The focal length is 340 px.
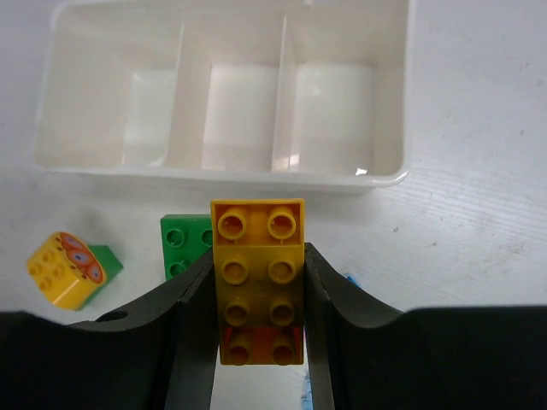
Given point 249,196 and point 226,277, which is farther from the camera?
point 249,196

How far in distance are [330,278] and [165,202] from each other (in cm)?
26.5

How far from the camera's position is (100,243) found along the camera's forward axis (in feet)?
1.12

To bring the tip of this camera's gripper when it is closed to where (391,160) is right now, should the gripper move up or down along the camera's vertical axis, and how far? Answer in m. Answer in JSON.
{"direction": "up", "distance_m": 0.052}

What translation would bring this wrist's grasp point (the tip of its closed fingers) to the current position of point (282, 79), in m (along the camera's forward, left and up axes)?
(0.108, -0.011, 0.117)

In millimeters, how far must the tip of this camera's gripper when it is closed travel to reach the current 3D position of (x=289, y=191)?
162

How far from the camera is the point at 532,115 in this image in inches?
10.79

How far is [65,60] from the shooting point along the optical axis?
279 mm

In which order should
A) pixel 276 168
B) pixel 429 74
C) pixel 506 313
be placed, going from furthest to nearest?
1. pixel 429 74
2. pixel 276 168
3. pixel 506 313

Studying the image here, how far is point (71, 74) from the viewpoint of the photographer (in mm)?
285

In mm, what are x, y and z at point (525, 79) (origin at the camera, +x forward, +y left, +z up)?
(278, -209, 107)

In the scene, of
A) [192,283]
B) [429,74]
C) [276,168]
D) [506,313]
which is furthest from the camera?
[429,74]

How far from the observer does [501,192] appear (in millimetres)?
273

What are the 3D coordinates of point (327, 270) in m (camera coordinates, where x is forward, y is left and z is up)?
(0.109, -0.017, -0.020)

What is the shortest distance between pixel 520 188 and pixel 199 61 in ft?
0.97

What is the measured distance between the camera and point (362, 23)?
0.25m

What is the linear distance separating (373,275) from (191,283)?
0.720 feet

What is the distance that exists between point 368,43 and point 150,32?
18.8 cm

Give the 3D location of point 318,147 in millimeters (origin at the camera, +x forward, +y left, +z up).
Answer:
(307, -39, 55)

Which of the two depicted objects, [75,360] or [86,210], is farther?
[86,210]

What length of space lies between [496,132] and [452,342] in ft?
1.01

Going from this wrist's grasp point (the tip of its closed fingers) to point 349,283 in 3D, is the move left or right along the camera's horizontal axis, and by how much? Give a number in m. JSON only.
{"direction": "right", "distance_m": 0.027}

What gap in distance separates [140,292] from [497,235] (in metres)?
0.32

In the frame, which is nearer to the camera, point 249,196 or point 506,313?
point 506,313

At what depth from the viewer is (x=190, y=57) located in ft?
0.94

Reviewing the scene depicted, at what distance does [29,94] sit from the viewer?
1.259 feet

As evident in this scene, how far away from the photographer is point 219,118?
326mm
